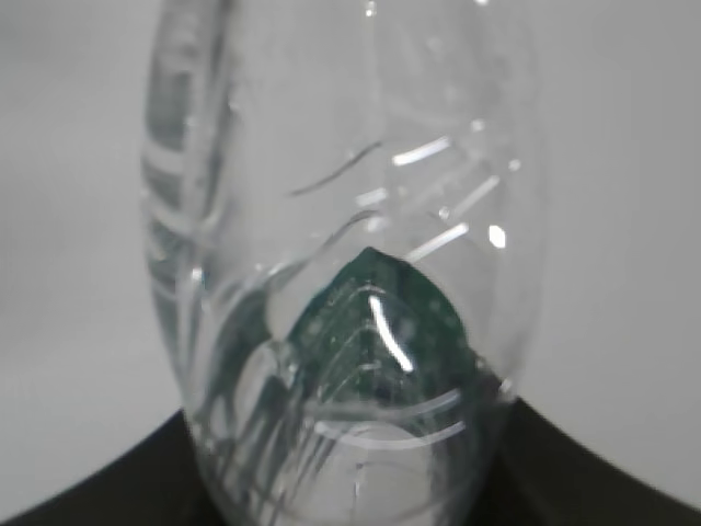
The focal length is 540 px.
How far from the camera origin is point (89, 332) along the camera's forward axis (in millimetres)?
310

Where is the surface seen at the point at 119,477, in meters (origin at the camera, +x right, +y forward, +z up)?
(-0.030, 0.069, -0.030)

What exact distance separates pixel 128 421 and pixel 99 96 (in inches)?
8.23

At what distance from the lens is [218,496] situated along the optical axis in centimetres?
7.4

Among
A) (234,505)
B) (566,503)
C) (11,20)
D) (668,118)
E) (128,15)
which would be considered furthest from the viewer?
(668,118)

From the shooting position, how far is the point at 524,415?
84 millimetres

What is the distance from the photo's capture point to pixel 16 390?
271mm

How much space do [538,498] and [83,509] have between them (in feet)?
0.171

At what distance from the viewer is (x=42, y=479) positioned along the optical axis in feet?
0.979

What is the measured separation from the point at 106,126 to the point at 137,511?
26.7 cm

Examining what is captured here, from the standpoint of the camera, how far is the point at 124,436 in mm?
357

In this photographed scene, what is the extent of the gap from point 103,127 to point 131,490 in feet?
0.854

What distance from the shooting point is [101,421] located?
13.12 inches

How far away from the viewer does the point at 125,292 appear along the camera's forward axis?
330mm

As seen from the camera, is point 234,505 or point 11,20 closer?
point 234,505

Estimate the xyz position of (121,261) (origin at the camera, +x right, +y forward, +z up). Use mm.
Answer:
(-137, 319, -11)

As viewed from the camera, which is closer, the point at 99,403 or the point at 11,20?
the point at 11,20
